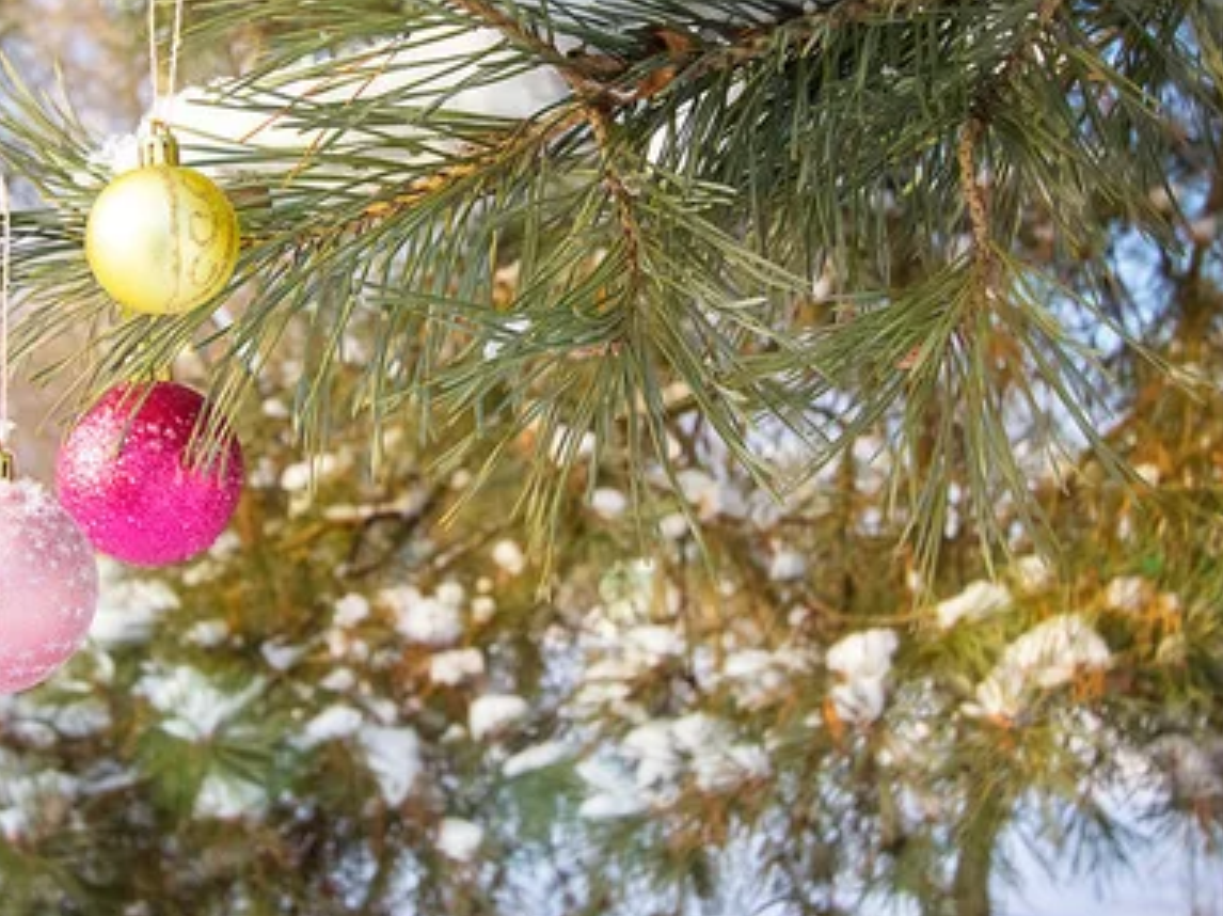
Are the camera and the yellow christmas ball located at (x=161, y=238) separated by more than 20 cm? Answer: Yes.
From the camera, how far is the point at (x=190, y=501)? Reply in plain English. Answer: 54.8 cm.
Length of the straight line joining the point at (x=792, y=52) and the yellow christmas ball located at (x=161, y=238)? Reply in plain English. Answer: Close to 19.5 cm.
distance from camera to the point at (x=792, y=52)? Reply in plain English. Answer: Somewhere near 53.3 cm.
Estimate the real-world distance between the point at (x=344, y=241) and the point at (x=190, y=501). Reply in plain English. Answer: Looks like 9.1 cm.
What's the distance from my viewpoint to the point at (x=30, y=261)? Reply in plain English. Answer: It's about 57.4 cm away.
